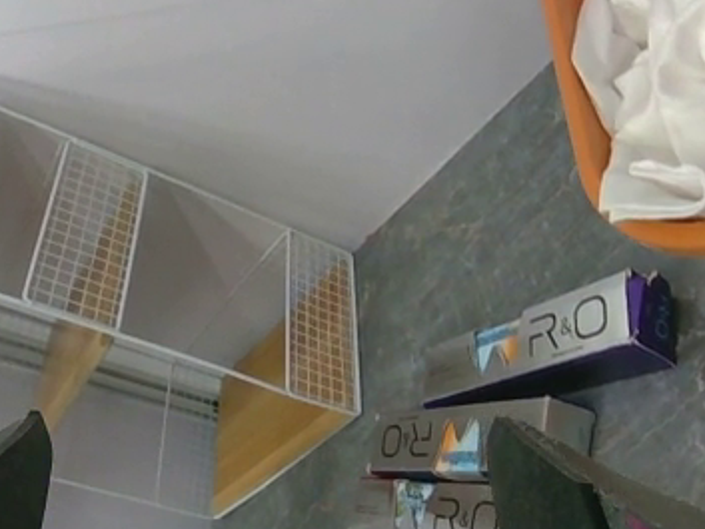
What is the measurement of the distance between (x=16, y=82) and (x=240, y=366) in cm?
46.2

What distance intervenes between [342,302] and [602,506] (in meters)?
0.718

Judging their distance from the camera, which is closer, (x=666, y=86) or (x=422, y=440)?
(x=666, y=86)

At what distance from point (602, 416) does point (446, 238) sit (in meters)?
0.258

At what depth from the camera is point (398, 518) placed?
563 millimetres

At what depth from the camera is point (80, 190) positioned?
2.354 ft

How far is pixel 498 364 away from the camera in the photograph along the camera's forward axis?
53.5 cm

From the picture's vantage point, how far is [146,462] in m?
0.975

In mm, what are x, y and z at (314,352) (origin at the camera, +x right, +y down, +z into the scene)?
(-38, 87, 765)

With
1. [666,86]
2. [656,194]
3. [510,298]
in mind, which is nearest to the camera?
[656,194]

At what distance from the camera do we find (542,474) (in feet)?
0.402

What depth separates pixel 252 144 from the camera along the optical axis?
741 millimetres

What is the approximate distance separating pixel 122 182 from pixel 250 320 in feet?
0.885

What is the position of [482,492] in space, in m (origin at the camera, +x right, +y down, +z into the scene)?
(0.083, 0.147, 0.503)

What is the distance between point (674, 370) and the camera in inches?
18.55

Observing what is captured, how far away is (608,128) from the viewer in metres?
0.354

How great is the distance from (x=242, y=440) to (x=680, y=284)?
56.2cm

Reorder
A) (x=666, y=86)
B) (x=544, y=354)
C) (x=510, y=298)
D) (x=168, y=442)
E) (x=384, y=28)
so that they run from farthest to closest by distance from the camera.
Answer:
(x=168, y=442)
(x=384, y=28)
(x=510, y=298)
(x=544, y=354)
(x=666, y=86)

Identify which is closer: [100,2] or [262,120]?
[100,2]

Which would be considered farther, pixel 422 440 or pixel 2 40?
pixel 2 40

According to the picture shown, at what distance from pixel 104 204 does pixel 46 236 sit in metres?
0.077

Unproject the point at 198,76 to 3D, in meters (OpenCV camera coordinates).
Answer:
(-0.134, -0.162, 0.680)

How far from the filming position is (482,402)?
1.825ft
